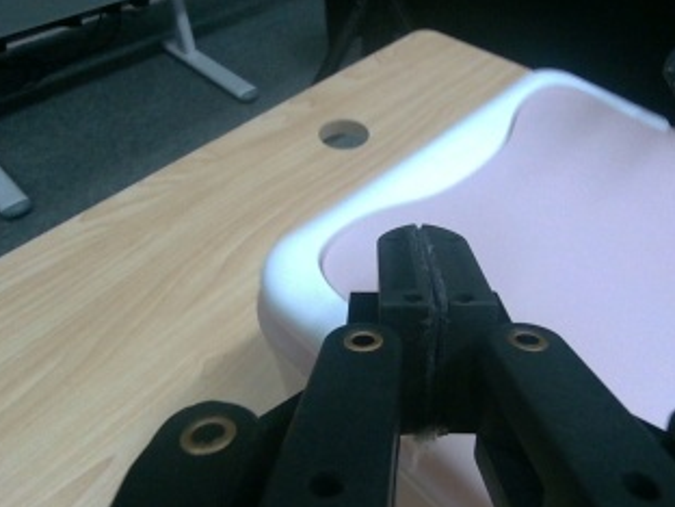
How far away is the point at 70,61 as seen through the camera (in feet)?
5.864

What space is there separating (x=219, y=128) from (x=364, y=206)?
1408 millimetres

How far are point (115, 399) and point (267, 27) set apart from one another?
1.976 m

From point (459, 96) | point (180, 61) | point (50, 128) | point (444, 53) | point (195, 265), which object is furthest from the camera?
point (180, 61)

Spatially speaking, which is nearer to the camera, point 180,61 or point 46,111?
point 46,111

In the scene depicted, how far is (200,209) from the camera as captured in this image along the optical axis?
409 mm

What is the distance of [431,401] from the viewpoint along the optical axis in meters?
0.082

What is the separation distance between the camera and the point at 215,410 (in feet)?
0.204

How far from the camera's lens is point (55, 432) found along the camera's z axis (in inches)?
11.36

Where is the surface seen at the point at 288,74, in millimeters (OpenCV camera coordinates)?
(-173, -648, 1720)

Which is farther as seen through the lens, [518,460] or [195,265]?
[195,265]

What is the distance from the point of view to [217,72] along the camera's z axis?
5.465ft

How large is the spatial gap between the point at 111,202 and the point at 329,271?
0.998 ft

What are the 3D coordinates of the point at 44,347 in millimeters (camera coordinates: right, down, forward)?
(-193, 62, 326)

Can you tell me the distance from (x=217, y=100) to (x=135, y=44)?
1.796ft

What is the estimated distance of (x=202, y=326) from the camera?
0.333 meters

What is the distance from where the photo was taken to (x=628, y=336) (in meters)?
0.165

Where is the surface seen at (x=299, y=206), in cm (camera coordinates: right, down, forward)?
(-3.2, -4.0, 40.8)

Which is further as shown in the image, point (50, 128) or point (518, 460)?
point (50, 128)

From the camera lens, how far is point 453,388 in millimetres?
81

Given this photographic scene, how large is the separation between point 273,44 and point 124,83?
57.3 cm

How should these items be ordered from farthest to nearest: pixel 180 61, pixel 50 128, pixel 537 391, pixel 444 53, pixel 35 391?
pixel 180 61 > pixel 50 128 > pixel 444 53 > pixel 35 391 > pixel 537 391

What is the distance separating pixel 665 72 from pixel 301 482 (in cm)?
25.2
